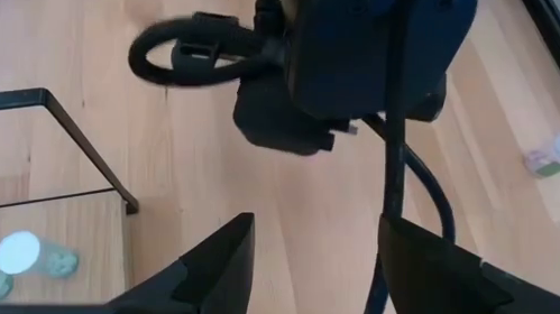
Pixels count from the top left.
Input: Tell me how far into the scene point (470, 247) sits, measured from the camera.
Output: ~36.1 centimetres
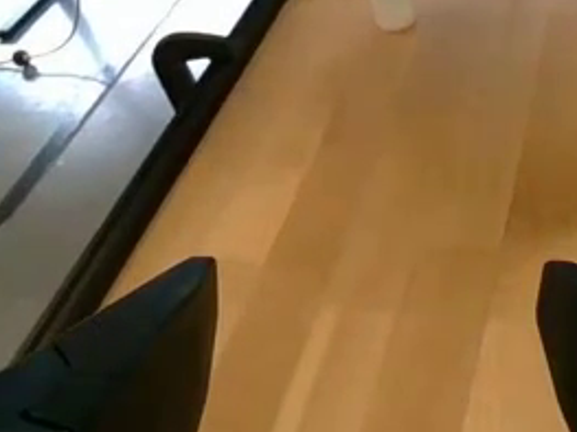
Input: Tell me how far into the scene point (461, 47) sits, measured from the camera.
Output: ~54.2 centimetres
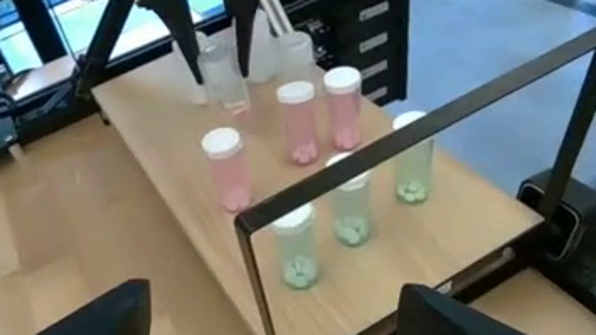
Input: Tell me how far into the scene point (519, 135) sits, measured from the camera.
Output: ~171.9 centimetres
